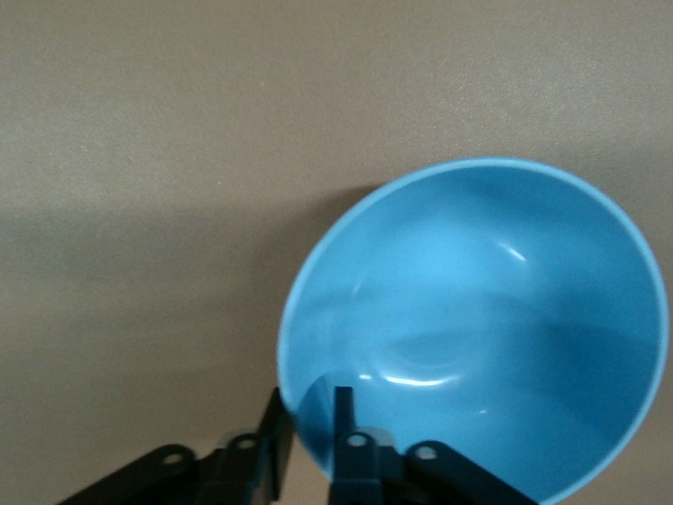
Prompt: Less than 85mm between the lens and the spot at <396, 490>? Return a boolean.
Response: False

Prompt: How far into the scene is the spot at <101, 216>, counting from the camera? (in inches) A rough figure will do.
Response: 7

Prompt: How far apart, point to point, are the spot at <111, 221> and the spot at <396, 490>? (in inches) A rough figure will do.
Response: 6

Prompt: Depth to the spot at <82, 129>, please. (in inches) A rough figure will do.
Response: 7

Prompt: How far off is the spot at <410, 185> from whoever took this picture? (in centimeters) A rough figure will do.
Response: 13

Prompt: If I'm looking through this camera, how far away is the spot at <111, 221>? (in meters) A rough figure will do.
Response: 0.17

